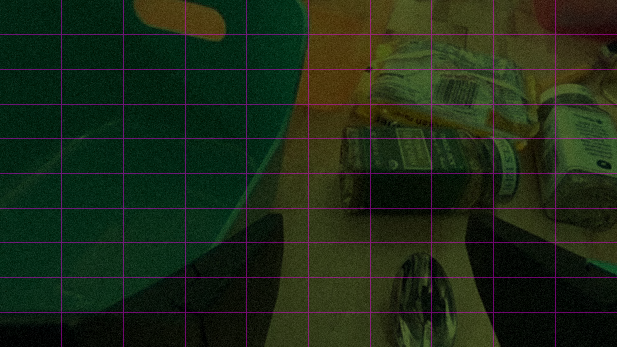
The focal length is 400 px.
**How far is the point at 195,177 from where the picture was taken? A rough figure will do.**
27 cm.

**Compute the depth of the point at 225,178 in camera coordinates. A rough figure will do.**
27 cm.

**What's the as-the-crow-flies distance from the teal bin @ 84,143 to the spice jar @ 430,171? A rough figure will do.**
23 cm.

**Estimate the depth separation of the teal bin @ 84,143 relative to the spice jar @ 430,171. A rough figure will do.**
6 cm.

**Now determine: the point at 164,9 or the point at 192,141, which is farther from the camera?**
The point at 192,141.

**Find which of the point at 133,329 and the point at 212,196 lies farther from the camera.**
The point at 212,196.

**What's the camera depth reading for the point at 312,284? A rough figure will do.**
22 cm.

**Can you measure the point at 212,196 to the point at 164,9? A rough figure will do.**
12 cm.

